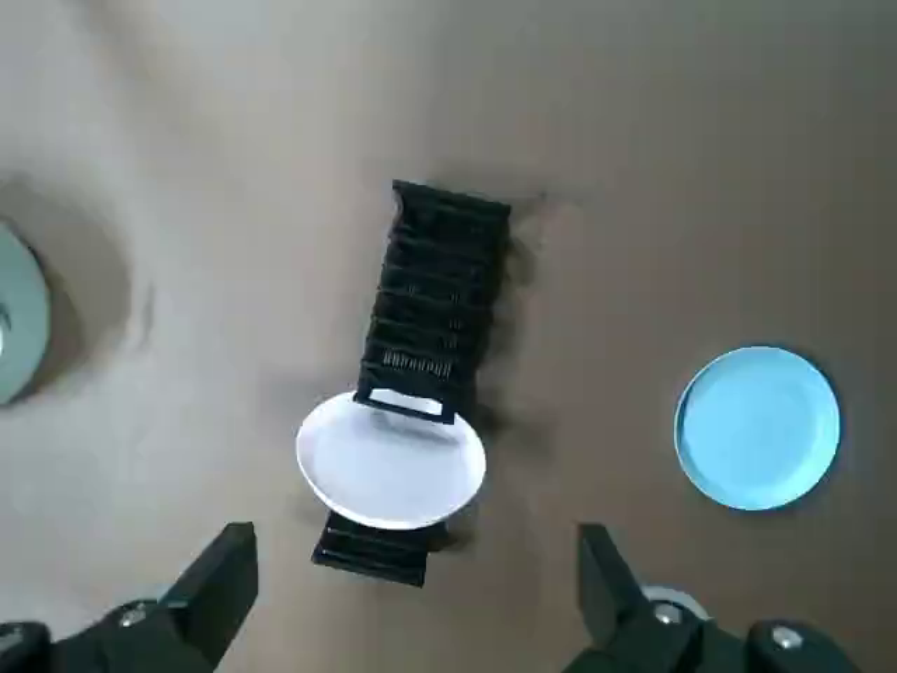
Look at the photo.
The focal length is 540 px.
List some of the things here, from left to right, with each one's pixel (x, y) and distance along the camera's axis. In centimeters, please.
pale green round object: [24, 293], 56.0 cm
white plate: [384, 470], 53.2 cm
black dish rack: [443, 265], 57.7 cm
light blue plate: [756, 428], 61.3 cm

